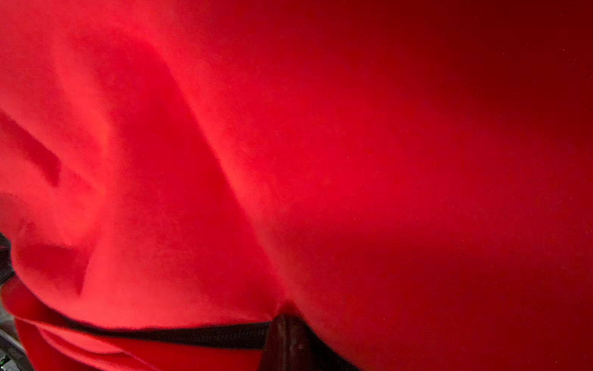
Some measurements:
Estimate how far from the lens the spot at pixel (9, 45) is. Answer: about 72 mm
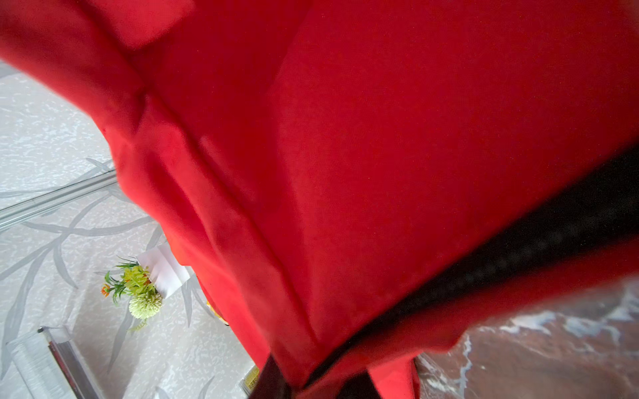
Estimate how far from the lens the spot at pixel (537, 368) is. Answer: about 103 mm
